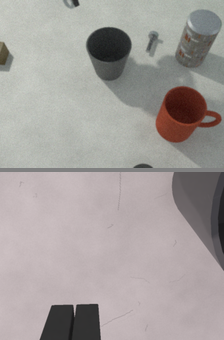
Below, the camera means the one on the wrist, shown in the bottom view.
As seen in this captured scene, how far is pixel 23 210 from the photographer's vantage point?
189 mm

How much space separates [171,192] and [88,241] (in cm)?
6.7

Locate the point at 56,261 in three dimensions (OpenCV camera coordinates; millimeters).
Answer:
(-39, 4, 204)

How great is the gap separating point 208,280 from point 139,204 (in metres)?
0.082

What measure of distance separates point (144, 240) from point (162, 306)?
0.186 ft

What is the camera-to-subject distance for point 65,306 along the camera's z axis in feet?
0.274

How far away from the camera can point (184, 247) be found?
0.700 ft

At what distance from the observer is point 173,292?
0.739ft

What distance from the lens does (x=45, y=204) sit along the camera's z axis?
0.190 metres

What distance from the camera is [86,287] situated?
0.704ft

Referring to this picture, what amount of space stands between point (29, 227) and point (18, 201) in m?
0.018

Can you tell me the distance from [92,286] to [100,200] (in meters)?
0.063

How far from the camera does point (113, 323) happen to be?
8.98 inches

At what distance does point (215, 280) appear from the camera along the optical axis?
0.743 feet

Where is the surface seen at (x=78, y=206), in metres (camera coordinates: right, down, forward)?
(-0.023, -0.033, 0.193)

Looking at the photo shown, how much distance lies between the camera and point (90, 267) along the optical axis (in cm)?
20.9

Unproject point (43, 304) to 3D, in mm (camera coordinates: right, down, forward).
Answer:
(-51, 36, 215)
